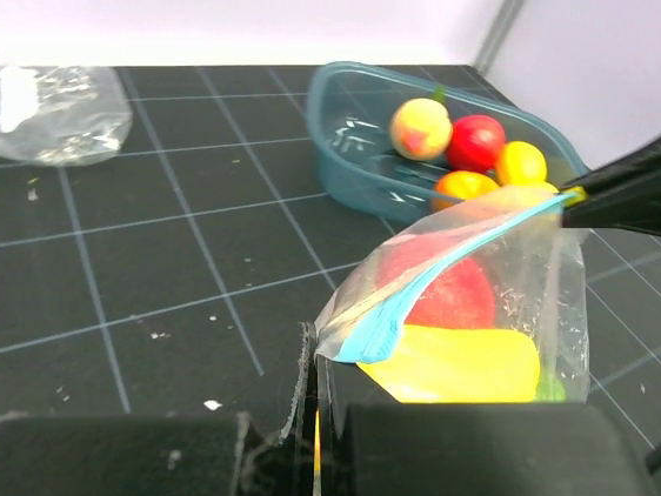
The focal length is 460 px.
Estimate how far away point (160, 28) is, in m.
0.623
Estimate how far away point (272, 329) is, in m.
0.408
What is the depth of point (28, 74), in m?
0.520
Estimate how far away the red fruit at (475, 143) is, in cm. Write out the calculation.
True size ≈ 6.6 cm
Endpoints: (451, 136), (500, 151)
Apparent size = √((500 - 451)² + (151 - 136)²) = 51 px
Distance = focal length × true size / apparent size = 460 × 6.6 / 51 = 59.5 cm
